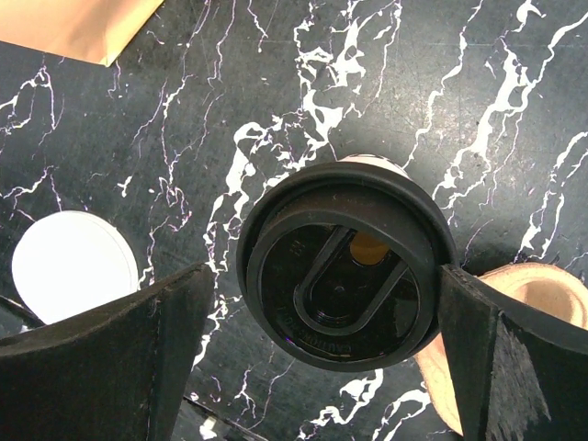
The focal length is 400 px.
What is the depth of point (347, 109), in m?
0.26
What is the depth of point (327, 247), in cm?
14.2
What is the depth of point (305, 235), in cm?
14.4
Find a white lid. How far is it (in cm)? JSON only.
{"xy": [73, 268], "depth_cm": 28.8}
